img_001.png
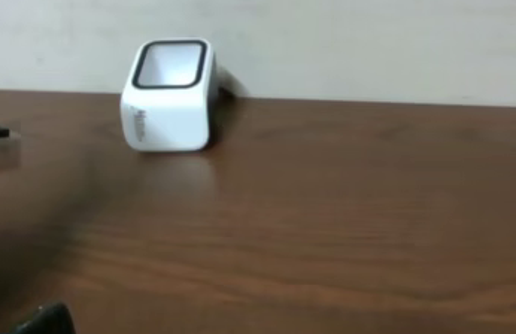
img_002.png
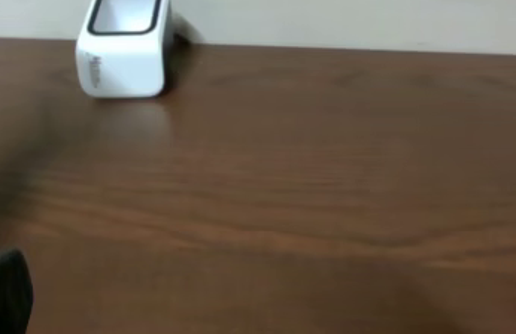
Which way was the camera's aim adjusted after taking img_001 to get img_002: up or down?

Down.

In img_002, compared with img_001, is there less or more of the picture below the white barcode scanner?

More.

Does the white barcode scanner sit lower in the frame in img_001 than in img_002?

Yes.

